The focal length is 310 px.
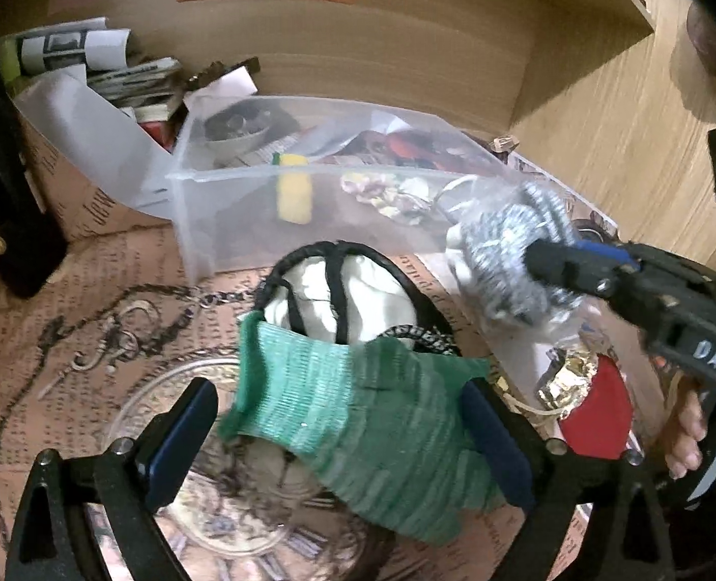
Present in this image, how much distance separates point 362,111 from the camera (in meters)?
0.280

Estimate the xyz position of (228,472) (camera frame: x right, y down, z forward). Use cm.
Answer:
(-5.3, 7.6, 10.5)

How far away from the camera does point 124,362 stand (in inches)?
5.09

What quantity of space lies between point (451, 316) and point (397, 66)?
35.4 cm

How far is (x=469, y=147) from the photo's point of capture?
0.270m

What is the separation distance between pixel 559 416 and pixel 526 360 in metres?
0.047

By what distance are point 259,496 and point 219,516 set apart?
1.9cm

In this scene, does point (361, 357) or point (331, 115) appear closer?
point (361, 357)

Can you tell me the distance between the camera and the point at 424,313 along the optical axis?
0.555ft

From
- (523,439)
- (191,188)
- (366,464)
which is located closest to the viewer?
(523,439)

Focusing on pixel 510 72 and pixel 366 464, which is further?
pixel 510 72

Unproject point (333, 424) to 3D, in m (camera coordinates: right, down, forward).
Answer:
(-0.008, 0.049, 0.106)

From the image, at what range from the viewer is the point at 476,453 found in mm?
98

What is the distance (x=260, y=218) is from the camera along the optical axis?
162 mm

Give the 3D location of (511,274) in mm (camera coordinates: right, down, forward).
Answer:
(70, -7, 130)

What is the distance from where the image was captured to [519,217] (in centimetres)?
12.8

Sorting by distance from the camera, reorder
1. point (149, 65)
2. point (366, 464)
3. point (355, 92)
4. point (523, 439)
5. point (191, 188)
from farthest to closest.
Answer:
1. point (355, 92)
2. point (149, 65)
3. point (191, 188)
4. point (366, 464)
5. point (523, 439)

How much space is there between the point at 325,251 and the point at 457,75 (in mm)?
397

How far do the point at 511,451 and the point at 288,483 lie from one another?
0.088 metres

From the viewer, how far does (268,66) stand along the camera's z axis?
295mm

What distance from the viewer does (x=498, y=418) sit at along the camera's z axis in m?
0.082

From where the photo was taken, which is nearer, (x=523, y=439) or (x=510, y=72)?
(x=523, y=439)

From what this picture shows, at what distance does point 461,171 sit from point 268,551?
1.092ft
